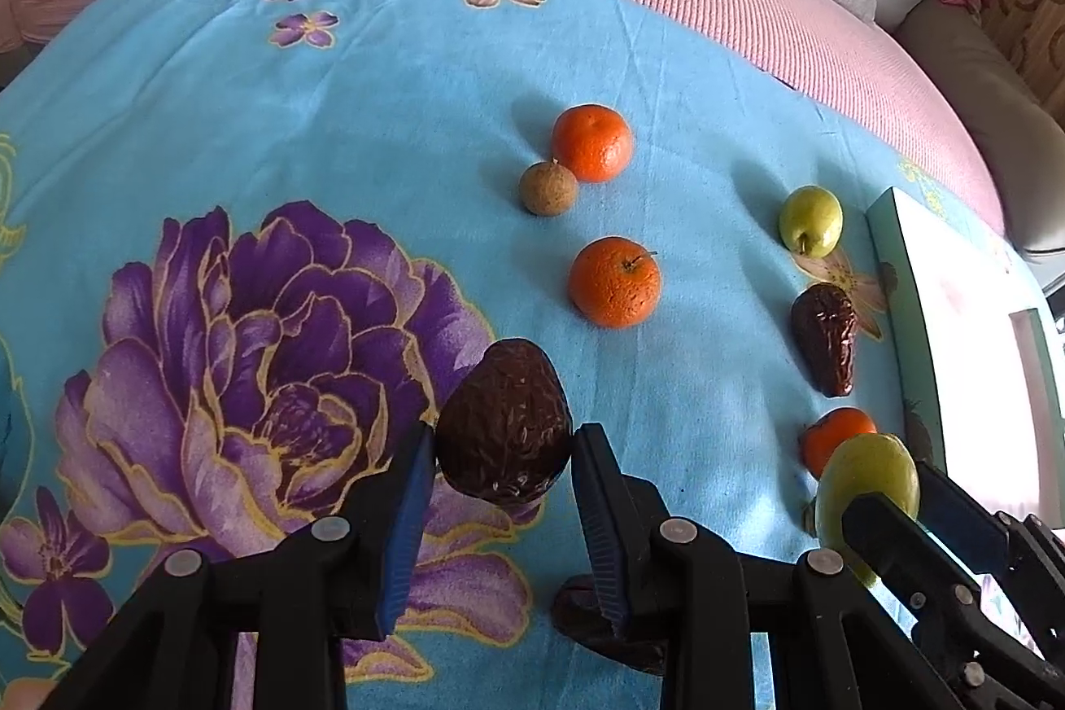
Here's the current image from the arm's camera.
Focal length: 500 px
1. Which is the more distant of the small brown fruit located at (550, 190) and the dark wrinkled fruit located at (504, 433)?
small brown fruit
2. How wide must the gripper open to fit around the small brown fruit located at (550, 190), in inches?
1.0
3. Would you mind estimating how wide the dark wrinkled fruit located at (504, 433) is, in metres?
0.034
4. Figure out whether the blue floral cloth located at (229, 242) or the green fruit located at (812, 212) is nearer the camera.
blue floral cloth
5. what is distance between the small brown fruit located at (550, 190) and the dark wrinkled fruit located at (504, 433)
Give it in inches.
4.8
